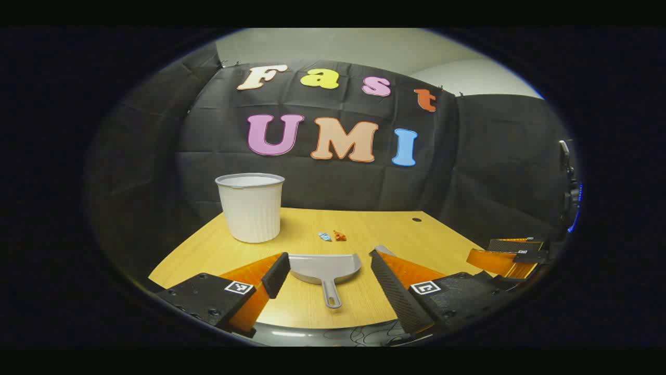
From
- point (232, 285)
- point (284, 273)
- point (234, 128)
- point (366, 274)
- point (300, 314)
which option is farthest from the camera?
point (234, 128)

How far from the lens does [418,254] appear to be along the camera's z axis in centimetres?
41.2

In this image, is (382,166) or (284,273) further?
(382,166)

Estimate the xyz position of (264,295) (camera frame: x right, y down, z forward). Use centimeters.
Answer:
(-4.4, 7.6, 8.0)

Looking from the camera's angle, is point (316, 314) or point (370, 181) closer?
point (316, 314)

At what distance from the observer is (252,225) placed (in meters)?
0.38

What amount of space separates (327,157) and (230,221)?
50.1 centimetres

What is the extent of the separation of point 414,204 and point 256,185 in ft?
2.66

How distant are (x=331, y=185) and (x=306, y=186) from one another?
0.11 meters

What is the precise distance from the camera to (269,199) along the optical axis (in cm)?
39.2

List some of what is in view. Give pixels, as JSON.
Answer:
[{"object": "dustpan", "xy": [325, 267]}]

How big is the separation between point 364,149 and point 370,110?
0.23 m

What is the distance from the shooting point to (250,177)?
50.8cm

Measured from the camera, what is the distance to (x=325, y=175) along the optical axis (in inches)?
29.35

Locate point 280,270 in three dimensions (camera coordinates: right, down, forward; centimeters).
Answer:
(-4.2, 7.3, 11.5)

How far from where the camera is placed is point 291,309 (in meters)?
0.20

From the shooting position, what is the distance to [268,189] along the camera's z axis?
1.252 feet

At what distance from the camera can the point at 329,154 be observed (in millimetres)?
725
